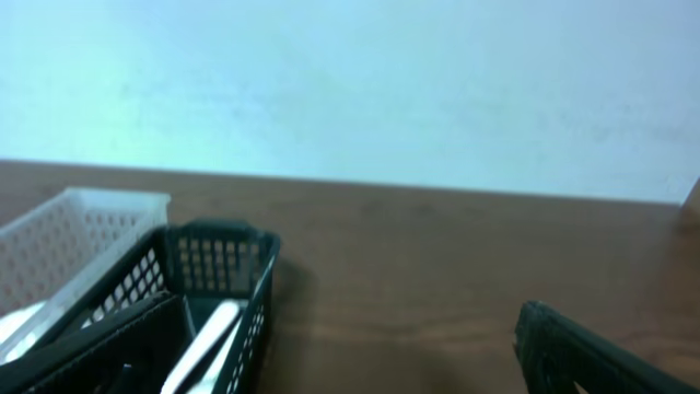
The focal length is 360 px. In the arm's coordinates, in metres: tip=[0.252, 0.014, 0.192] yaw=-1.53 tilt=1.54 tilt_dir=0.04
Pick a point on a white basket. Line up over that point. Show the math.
White basket: at (67, 241)
Spot straight below the gripper: below the image
Offset right in the image ≈ -0.309 m
Offset up in the image ≈ 0.248 m
Image right, in the arm's axes = (cos(yaw), sin(yaw)) = (cos(-1.53), sin(-1.53)) = (0.041, -0.999)
Image up, in the arm's axes = (-sin(yaw), cos(yaw)) = (0.999, 0.041)
Move = offset right * image right + offset up * image up = -0.309 * (0.041, -0.999) + 0.248 * (0.999, 0.041) = (0.235, 0.319) m
Goal = tip + move = (0.252, 0.014) + (0.235, 0.319) = (0.487, 0.333) m
Distance to move = sqrt(0.235^2 + 0.319^2) = 0.396 m
Lined up already (within 0.02 m)? 0.396 >= 0.02, so no
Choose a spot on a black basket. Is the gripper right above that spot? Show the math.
Black basket: at (205, 261)
Spot straight below the gripper: below the image
Offset right in the image ≈ -0.147 m
Offset up in the image ≈ 0.218 m
Image right, in the arm's axes = (cos(yaw), sin(yaw)) = (cos(-1.53), sin(-1.53)) = (0.041, -0.999)
Image up, in the arm's axes = (-sin(yaw), cos(yaw)) = (0.999, 0.041)
Move = offset right * image right + offset up * image up = -0.147 * (0.041, -0.999) + 0.218 * (0.999, 0.041) = (0.212, 0.156) m
Goal = tip + move = (0.252, 0.014) + (0.212, 0.156) = (0.464, 0.170) m
Distance to move = sqrt(0.212^2 + 0.156^2) = 0.263 m
Lined up (within 0.02 m)? 0.263 >= 0.02, so no
